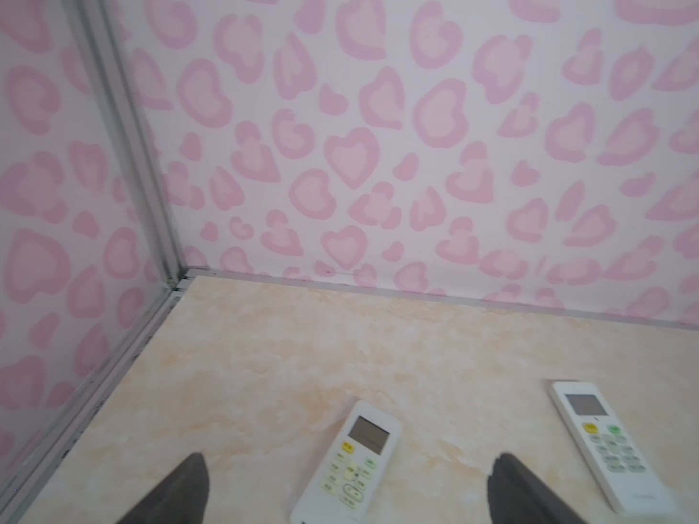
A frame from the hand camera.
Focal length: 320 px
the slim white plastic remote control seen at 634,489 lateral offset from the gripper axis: 27 cm right.
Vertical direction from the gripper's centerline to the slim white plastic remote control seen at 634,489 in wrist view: Down.
